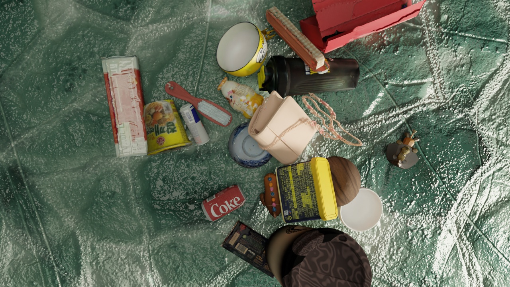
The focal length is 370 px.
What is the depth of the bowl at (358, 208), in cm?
87.8
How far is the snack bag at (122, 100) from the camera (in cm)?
81.9
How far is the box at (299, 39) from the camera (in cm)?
78.0
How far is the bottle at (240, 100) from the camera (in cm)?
82.6
